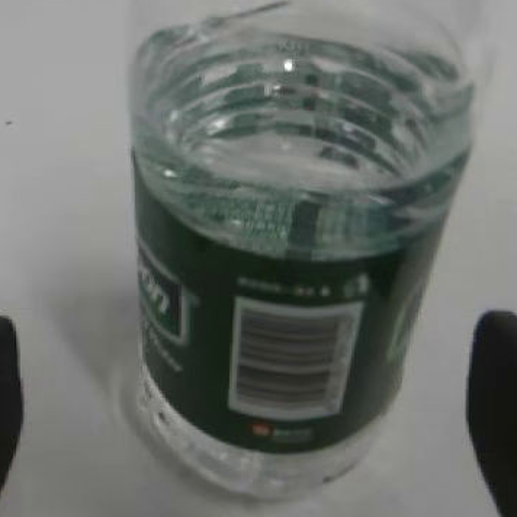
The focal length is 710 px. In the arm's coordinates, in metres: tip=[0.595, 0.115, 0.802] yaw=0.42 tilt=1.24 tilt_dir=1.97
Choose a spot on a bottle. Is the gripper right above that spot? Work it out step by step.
Bottle: pixel (314, 2)
Where the gripper would land: (245, 367)
Error right in the picture ≈ 0.042 m
Error up in the picture ≈ 0.248 m
Picture right, in the arm's axes = (cos(yaw), sin(yaw)) = (cos(0.42), sin(0.42)) = (0.913, 0.408)
Picture up, in the arm's axes = (-sin(yaw), cos(yaw)) = (-0.408, 0.913)
Move = error right · picture right + error up · picture up = 0.042 · (0.913, 0.408) + 0.248 · (-0.408, 0.913) = (-0.063, 0.244) m
Goal = tip + move = (0.595, 0.115) + (-0.063, 0.244) = (0.532, 0.359) m
Length of the move = √((-0.063)² + 0.244²) = 0.252 m
Lined up (within 0.02 m)? 0.252 ≥ 0.02, so no
